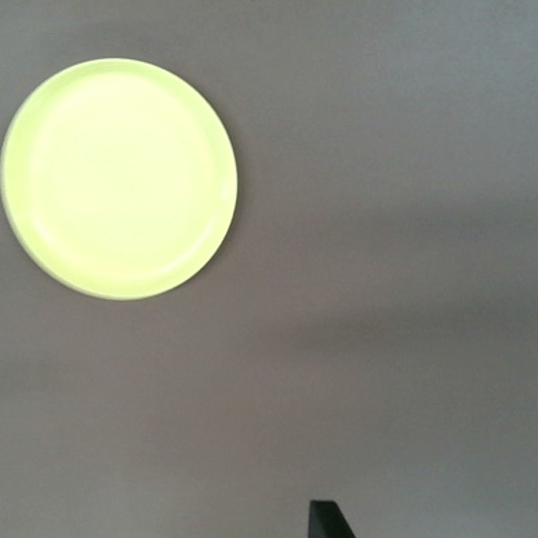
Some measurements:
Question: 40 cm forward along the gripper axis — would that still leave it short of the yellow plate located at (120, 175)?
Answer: No.

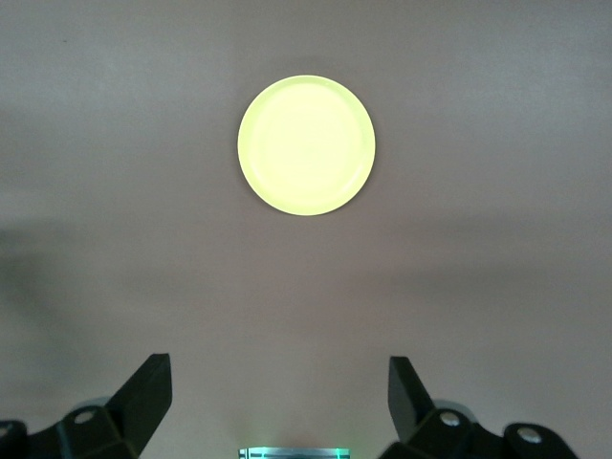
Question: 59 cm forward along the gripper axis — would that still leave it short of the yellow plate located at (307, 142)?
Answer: No.

